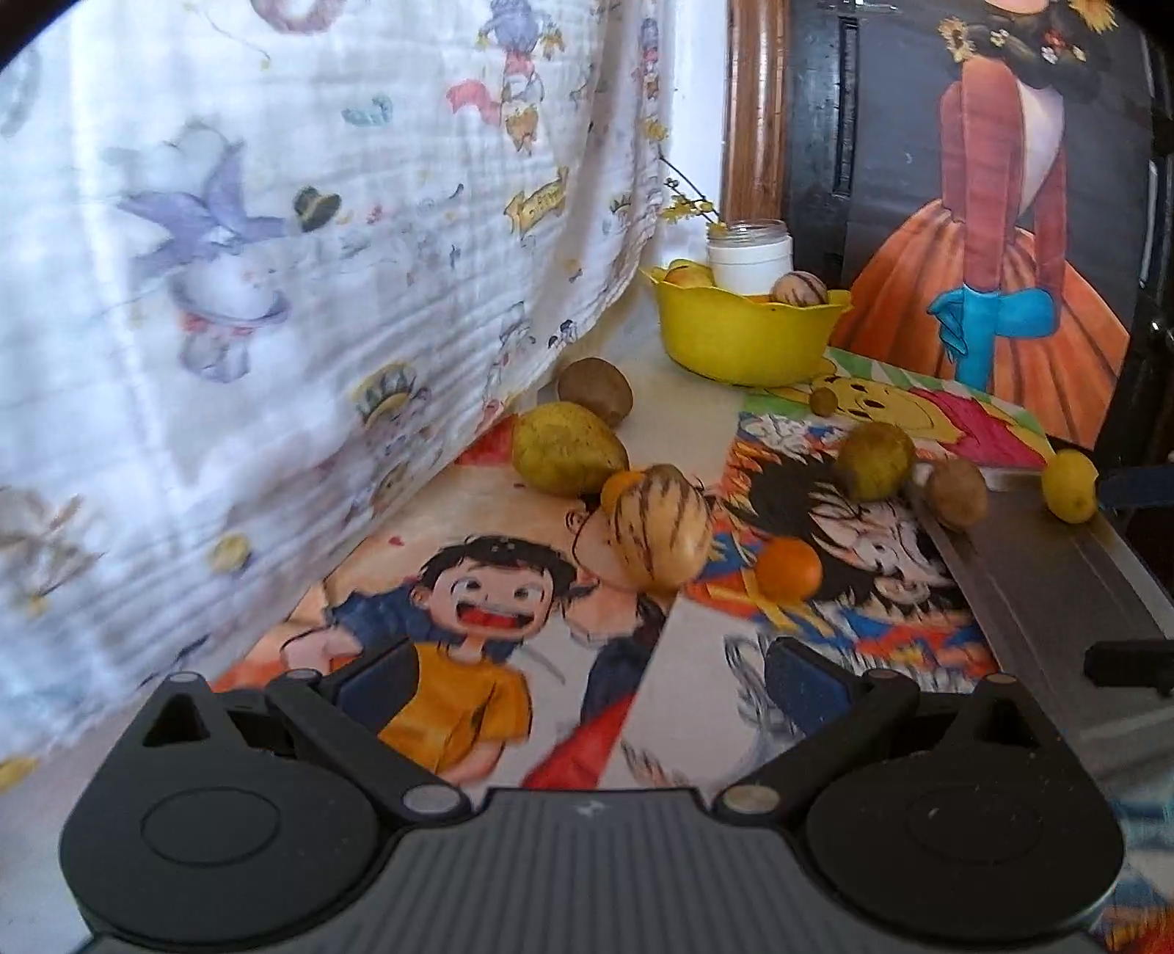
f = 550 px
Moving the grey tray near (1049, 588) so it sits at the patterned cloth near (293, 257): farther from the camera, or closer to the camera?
closer
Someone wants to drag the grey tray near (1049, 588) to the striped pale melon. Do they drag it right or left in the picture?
left
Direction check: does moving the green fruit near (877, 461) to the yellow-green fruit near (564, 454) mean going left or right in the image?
left
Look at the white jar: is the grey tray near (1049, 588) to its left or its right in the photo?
right
